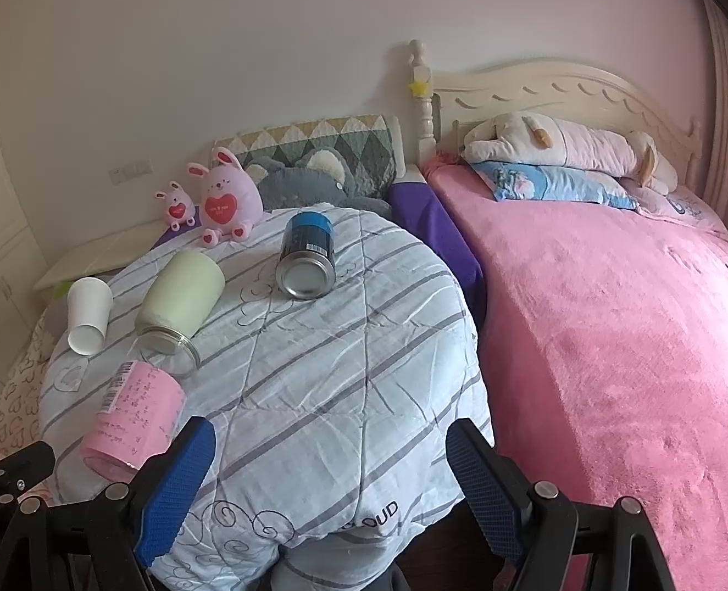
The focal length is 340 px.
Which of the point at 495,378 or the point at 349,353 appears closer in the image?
the point at 349,353

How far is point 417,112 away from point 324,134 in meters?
0.383

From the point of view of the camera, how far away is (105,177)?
125.2 cm

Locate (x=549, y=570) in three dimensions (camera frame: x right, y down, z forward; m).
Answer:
(0.040, 0.052, 0.043)

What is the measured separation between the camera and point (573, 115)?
1.113 metres

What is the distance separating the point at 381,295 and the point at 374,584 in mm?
336

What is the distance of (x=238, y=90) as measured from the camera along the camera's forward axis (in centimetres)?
112.1

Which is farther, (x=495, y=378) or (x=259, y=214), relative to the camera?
(x=495, y=378)

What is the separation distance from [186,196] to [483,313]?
3.222 ft

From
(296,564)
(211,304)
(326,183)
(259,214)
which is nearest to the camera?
(296,564)

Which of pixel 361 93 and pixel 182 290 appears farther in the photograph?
pixel 361 93

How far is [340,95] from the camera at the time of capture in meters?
1.171

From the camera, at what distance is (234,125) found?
1209mm

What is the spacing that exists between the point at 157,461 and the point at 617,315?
2.377ft

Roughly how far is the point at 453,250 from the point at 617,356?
419 mm

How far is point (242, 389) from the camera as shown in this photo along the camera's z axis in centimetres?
27.6

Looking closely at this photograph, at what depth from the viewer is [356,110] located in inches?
47.62

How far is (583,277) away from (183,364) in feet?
2.476

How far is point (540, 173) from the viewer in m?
1.003

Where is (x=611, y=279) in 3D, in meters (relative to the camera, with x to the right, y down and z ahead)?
(0.567, -0.054, 0.624)

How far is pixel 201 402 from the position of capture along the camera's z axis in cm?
26.5

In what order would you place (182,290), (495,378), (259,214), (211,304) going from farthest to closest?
1. (495,378)
2. (259,214)
3. (211,304)
4. (182,290)

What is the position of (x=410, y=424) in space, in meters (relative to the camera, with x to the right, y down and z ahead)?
(0.037, 0.098, 0.248)
